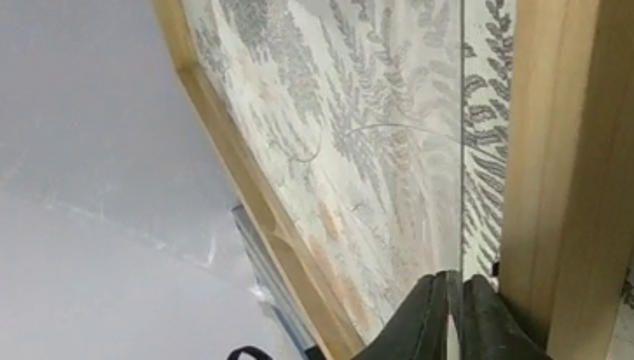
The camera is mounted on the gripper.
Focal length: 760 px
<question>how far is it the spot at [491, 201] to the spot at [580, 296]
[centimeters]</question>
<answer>4.6 cm</answer>
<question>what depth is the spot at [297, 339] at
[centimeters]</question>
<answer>60.5 cm</answer>
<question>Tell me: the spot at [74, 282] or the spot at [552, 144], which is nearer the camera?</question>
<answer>the spot at [552, 144]</answer>
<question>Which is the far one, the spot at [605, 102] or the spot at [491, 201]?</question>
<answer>the spot at [491, 201]</answer>
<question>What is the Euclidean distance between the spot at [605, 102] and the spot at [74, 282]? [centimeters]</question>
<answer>62.3 cm</answer>
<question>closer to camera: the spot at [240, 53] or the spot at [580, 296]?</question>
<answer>the spot at [580, 296]</answer>
